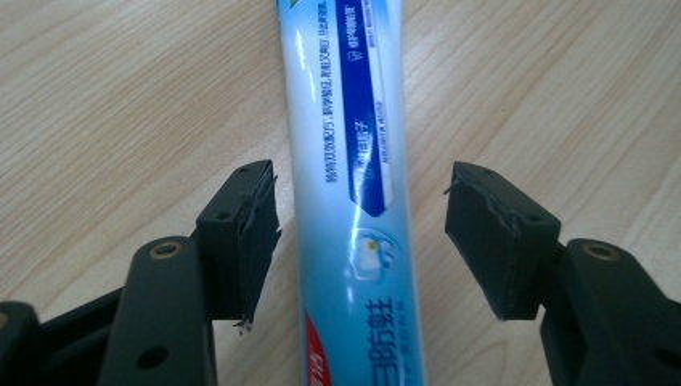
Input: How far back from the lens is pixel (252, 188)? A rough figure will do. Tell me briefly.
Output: Pixel (252, 188) has a depth from the camera of 3 in.
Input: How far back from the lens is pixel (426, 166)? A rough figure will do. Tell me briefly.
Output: Pixel (426, 166) has a depth from the camera of 6 in.
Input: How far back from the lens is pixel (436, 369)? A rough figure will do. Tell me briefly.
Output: Pixel (436, 369) has a depth from the camera of 5 in.
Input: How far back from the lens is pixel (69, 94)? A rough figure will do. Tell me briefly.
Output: Pixel (69, 94) has a depth from the camera of 6 in.
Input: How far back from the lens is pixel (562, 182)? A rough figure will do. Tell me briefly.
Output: Pixel (562, 182) has a depth from the camera of 6 in.
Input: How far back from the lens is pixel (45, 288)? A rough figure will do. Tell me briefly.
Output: Pixel (45, 288) has a depth from the camera of 5 in.
